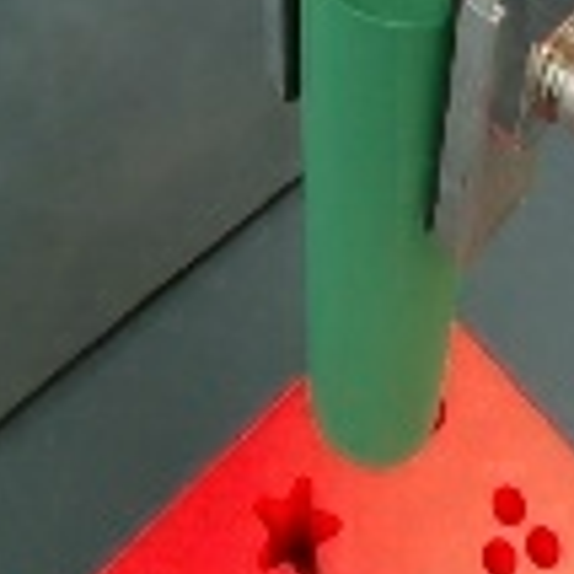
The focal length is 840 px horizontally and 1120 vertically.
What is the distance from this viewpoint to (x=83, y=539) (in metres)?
0.41

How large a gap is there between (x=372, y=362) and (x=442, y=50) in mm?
60

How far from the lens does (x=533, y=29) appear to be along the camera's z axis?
109 mm

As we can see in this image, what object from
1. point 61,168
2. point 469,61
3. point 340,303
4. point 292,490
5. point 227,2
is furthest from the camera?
point 227,2

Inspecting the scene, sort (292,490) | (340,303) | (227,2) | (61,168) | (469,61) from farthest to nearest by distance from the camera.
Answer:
(227,2), (61,168), (292,490), (340,303), (469,61)

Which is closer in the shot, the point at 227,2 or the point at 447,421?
the point at 447,421

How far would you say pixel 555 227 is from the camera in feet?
1.64

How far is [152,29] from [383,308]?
33.1 cm

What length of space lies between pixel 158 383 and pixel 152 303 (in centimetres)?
4.0

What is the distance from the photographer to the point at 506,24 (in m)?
0.11

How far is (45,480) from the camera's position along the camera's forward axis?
0.43m

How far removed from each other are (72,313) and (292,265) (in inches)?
4.84

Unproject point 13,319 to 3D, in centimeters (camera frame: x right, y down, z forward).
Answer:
(-13.8, 1.2, 43.5)

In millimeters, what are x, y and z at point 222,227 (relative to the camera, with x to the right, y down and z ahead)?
(-36, -26, 491)

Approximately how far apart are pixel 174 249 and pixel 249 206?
1.99 inches

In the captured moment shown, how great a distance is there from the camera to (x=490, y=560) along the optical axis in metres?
0.36

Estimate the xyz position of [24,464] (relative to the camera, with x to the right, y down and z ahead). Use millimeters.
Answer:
(-131, 67, 429)

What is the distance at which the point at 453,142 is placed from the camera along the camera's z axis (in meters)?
0.12

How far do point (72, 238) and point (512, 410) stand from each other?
0.765 feet

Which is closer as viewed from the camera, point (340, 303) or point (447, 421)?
point (340, 303)

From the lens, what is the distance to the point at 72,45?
17.20 inches

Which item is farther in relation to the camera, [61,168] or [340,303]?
[61,168]

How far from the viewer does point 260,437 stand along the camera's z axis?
1.245ft
